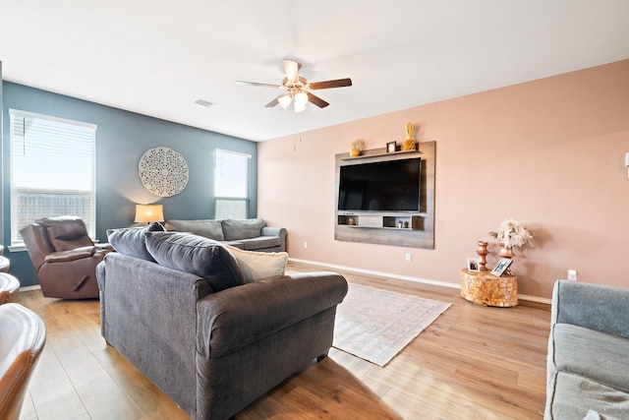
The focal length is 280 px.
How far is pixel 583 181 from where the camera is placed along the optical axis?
124 inches

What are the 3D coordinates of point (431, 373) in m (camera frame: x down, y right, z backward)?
(1.12, 0.81, -1.95)

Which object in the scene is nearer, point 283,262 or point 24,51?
point 283,262

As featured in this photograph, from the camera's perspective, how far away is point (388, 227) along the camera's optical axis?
4.52 meters

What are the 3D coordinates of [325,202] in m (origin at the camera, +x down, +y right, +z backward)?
(-0.15, 0.22, -5.42)

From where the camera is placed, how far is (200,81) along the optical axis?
137 inches

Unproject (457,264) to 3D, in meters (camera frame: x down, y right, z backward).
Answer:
(0.76, 2.00, -3.97)

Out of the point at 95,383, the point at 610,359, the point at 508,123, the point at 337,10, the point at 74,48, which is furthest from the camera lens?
the point at 508,123

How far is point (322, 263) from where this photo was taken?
5.45 m

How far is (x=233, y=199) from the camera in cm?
621

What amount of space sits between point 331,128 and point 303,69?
7.25ft

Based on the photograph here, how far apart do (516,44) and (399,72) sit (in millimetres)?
1088

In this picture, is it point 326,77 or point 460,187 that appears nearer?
point 326,77

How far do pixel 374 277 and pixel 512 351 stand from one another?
2350 millimetres

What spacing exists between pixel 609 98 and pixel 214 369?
14.5ft

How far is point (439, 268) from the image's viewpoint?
4.12 meters

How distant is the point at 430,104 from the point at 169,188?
4.55 metres

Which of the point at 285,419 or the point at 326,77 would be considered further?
the point at 326,77

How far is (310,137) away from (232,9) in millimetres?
3454

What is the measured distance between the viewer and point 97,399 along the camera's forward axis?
1639 mm

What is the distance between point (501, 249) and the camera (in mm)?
3539

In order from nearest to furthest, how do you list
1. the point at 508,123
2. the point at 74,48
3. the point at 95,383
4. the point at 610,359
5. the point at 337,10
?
1. the point at 610,359
2. the point at 95,383
3. the point at 337,10
4. the point at 74,48
5. the point at 508,123

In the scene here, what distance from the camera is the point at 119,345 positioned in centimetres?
203
